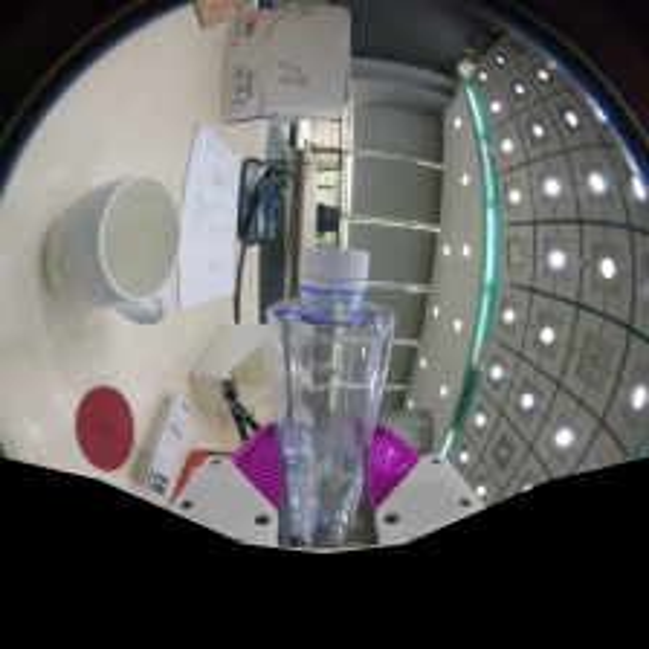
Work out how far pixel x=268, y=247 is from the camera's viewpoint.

about 2071 millimeters

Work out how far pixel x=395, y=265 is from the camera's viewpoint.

about 4973 millimeters

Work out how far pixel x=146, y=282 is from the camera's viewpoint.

about 139 millimeters

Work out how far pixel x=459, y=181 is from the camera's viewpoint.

about 3410 millimeters

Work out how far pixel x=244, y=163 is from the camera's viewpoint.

about 458 millimeters

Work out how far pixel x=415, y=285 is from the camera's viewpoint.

about 5119 millimeters

